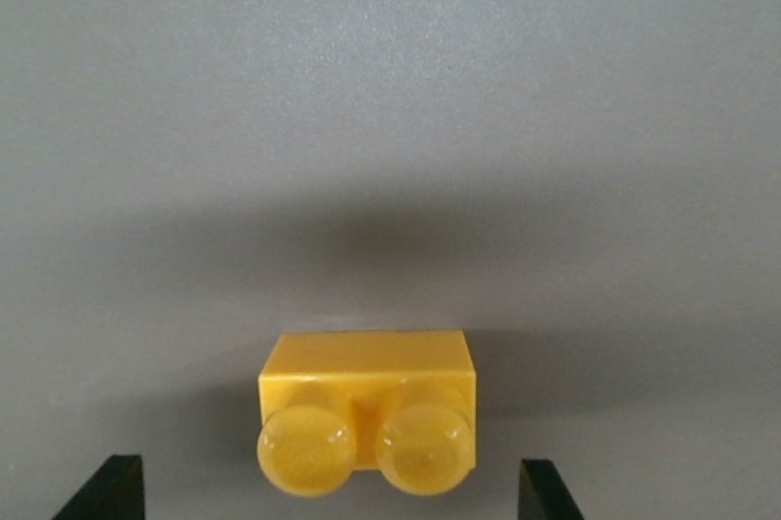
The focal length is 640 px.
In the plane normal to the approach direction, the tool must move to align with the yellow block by 0 cm to the right and 1 cm up.
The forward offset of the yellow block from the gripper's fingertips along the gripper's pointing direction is 2 cm.
